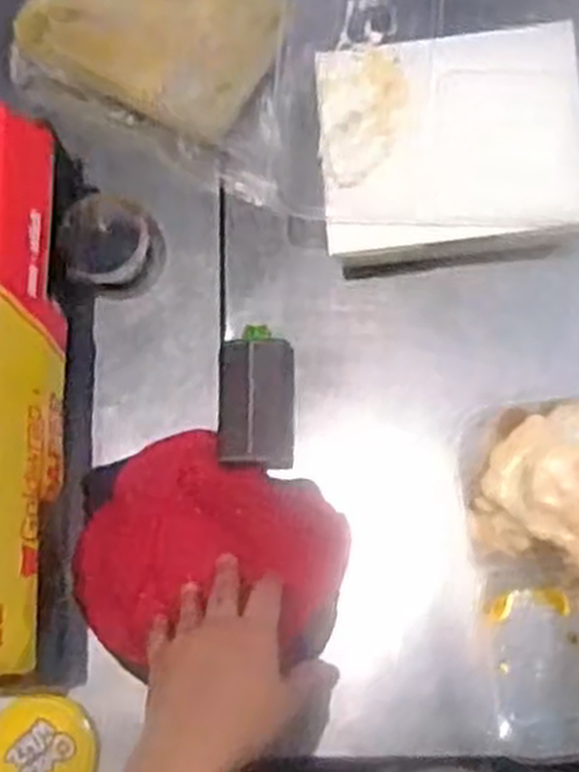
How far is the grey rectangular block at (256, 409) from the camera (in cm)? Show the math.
Opposite edges: (256, 331), (251, 466)
True size ≈ 9.0 cm
Size in pixels = sqrt((256 - 251)^2 + (466 - 331)^2) = 135 px
Focal length ≈ 960 px
Distance from the camera = focal length * true size / size in pixels = 960 * 9.0 / 135 = 64.0 cm
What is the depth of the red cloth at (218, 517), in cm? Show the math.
Opposite edges: (75, 553), (349, 553)
True size ≈ 17.7 cm
Size in pixels = 349 - 75 = 274 px
Distance from the camera = focal length * true size / size in pixels = 960 * 17.7 / 274 = 62.0 cm
